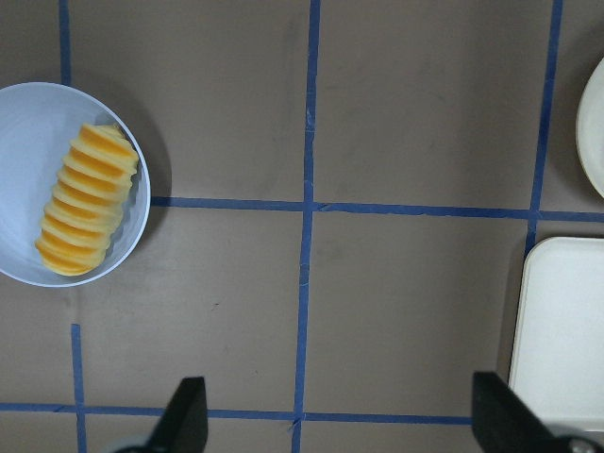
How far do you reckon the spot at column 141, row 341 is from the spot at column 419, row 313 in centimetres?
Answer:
30.6 centimeters
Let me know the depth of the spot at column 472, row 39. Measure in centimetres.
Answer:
42.9 centimeters
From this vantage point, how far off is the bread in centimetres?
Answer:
41.3 centimeters
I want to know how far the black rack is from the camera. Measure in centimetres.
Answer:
no black rack in this image
